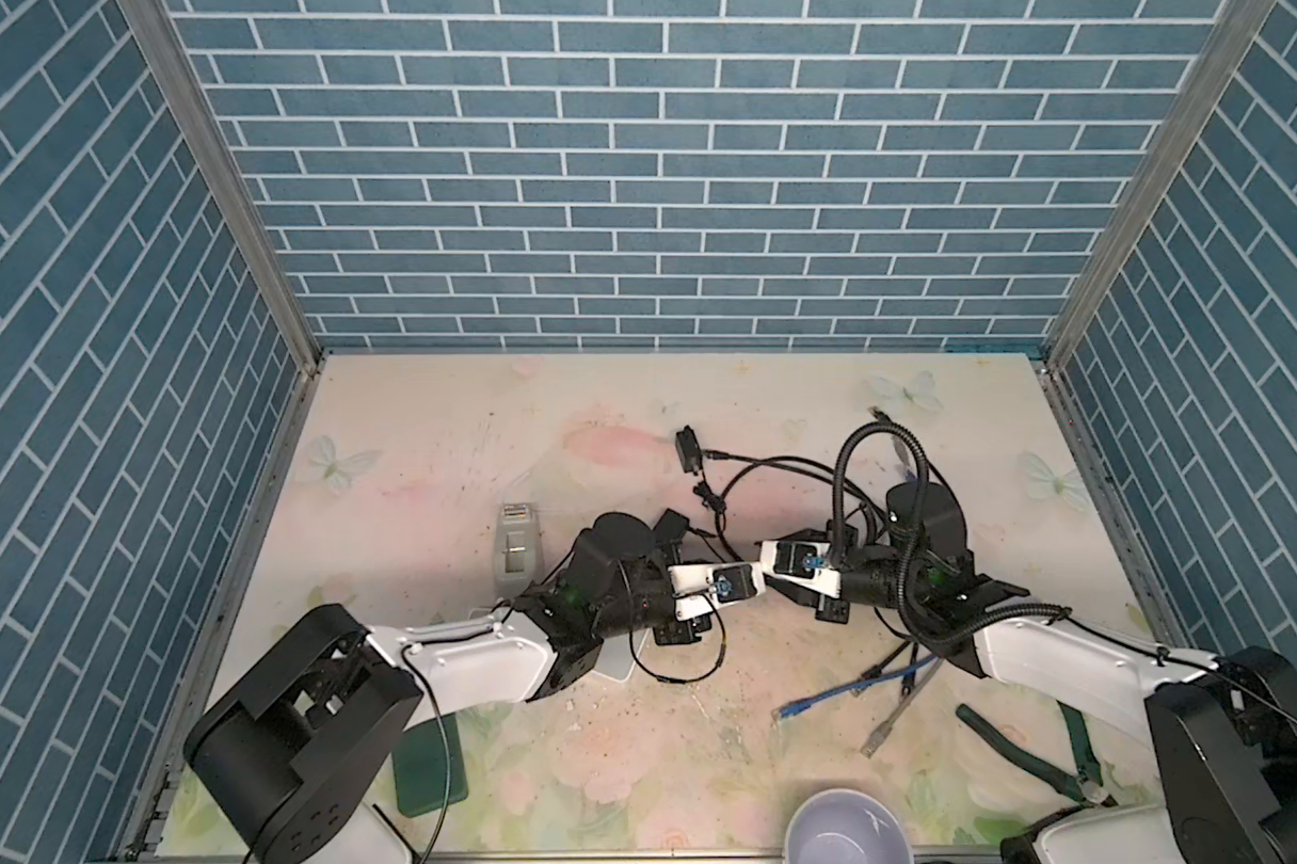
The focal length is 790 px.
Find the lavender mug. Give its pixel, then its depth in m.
(850, 856), 0.781 m
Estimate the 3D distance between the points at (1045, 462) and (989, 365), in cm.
20.0
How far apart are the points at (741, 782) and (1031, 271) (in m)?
0.837
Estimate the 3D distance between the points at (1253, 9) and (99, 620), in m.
1.387
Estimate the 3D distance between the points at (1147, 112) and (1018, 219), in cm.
18.8
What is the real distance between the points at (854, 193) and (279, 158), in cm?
75.6
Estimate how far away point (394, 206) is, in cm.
107.4
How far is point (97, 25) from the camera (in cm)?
81.3
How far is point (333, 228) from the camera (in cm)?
109.8
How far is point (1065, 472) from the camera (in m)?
1.107
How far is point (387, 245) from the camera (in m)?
1.123
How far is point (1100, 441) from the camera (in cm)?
118.6
